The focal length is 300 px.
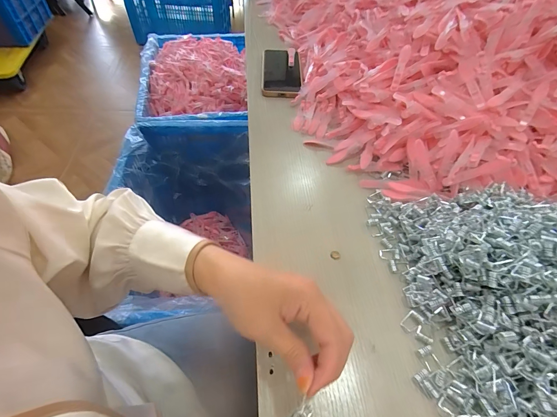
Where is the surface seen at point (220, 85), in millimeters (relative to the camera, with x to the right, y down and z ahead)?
(-221, -470, 1130)

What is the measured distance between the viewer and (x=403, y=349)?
0.284 metres

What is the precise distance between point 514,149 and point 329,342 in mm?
369

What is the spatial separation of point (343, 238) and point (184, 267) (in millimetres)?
204

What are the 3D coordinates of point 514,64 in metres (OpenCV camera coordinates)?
(0.339, -0.207, 0.426)

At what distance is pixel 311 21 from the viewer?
646 millimetres

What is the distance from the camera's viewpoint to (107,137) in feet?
4.997

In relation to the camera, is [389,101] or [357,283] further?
[389,101]

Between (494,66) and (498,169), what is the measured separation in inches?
6.01

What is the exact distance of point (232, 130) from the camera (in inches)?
39.77

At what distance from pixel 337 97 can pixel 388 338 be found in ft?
1.270

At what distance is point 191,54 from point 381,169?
3.479 ft

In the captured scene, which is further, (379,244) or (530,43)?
(530,43)

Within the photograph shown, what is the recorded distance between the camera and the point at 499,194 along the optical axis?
34.9 cm

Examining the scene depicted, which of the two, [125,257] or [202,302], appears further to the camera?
[202,302]

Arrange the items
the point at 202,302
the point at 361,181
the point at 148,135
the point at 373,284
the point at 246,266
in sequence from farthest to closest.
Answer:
the point at 148,135 → the point at 202,302 → the point at 361,181 → the point at 373,284 → the point at 246,266

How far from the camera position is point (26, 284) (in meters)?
0.218

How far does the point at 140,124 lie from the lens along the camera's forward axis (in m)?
0.970

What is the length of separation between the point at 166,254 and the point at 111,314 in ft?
1.456

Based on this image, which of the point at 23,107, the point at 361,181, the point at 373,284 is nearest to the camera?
the point at 373,284

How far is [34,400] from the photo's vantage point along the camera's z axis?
0.190 metres

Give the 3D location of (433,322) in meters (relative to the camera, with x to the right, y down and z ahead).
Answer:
(0.158, 0.116, 0.302)

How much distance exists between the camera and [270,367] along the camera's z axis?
0.271 metres
